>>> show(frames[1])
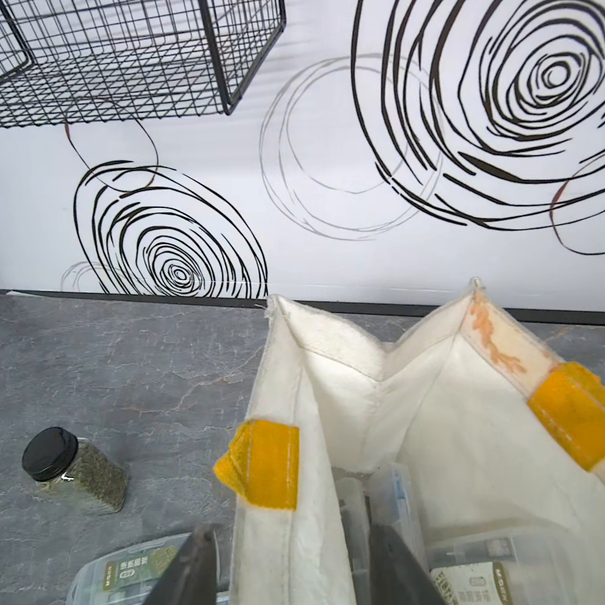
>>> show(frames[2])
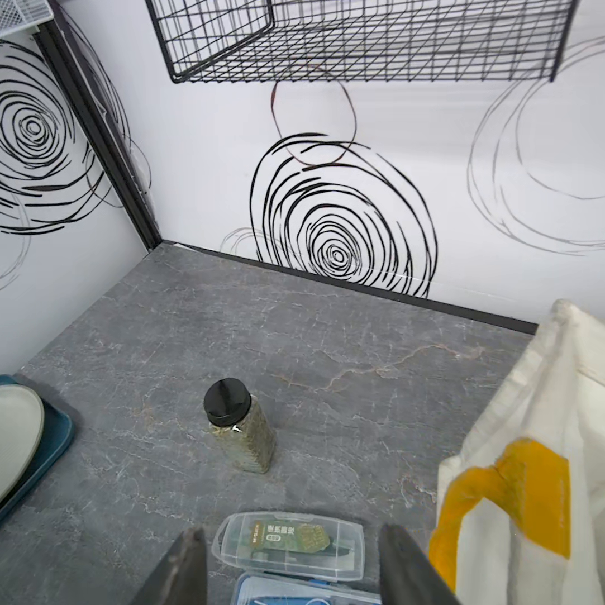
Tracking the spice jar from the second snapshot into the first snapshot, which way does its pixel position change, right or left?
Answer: Left.
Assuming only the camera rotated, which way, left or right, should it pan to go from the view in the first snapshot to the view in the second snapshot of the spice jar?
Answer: Left.
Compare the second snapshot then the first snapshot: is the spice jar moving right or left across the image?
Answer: Left.
